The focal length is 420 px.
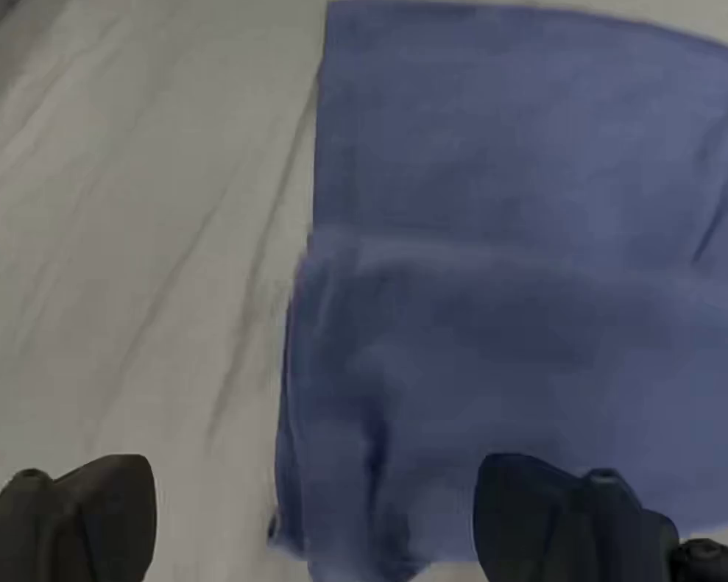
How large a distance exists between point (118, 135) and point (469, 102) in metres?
0.218

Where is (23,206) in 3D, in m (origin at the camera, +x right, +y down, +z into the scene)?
(-0.221, -0.055, 0.208)

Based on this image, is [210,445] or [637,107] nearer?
[210,445]

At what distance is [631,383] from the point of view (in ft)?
0.499

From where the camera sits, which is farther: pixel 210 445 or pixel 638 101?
pixel 638 101

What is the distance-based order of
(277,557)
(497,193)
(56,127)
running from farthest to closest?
(56,127) → (497,193) → (277,557)

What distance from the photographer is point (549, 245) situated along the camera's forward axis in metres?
0.179

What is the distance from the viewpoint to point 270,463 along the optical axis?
0.151m

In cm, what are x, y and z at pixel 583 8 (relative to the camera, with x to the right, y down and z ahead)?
(18.8, -22.7, 26.5)

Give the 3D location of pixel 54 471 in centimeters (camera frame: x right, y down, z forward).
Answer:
(-14.0, 8.6, 14.7)

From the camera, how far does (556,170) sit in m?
0.198

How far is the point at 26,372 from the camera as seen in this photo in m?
0.166

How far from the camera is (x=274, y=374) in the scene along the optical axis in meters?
0.165

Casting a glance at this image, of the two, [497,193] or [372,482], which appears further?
[497,193]

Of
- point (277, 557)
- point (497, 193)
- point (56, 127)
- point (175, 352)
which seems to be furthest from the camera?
point (56, 127)

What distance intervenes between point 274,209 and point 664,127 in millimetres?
239

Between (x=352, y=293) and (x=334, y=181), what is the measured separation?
6.1 centimetres

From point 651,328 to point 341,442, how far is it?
14.3 centimetres

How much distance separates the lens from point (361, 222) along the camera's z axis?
189mm

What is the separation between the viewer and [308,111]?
0.723 ft

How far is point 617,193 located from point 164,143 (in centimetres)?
25.3

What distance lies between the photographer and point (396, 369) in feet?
0.521

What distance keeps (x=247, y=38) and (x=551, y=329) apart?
267mm
